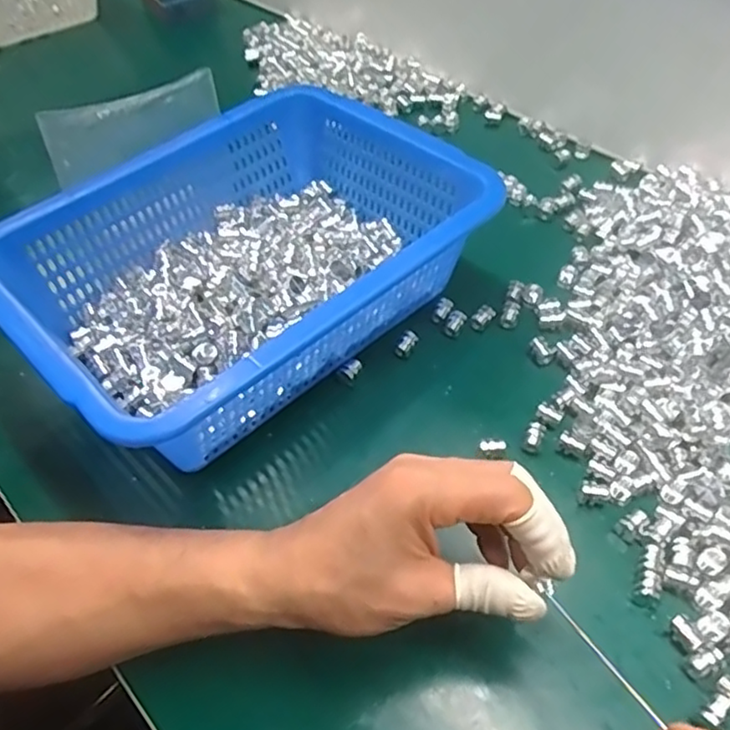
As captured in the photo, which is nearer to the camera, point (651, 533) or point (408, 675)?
point (408, 675)

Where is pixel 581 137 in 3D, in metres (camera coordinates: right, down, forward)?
(0.203, -0.213, 0.633)

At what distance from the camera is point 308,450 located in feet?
1.504

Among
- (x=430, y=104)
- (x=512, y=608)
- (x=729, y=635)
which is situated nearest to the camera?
(x=512, y=608)

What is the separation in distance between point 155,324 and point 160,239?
0.336 feet

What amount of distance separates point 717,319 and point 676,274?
2.22 inches

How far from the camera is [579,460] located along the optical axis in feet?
1.322

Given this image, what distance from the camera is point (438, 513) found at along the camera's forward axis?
0.282 m

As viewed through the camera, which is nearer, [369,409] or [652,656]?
[652,656]

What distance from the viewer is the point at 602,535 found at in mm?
378

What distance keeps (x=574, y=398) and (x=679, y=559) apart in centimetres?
11.5

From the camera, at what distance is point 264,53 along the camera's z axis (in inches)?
30.93

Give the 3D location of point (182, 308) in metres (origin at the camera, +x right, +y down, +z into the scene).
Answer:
(-0.123, -0.038, 0.447)

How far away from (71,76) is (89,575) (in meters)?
0.818

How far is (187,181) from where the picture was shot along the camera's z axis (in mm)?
511

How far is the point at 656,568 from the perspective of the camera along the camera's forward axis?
35.3 centimetres

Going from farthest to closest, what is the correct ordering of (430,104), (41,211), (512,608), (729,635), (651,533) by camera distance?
1. (430,104)
2. (41,211)
3. (651,533)
4. (729,635)
5. (512,608)

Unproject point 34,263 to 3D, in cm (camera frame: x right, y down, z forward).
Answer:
(-22.6, -6.9, 45.3)

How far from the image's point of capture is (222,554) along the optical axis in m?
0.306

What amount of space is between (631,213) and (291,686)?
42.8 cm

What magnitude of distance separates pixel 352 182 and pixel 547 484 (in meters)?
0.293

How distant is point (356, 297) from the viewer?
1.231ft

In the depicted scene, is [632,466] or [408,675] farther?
[632,466]
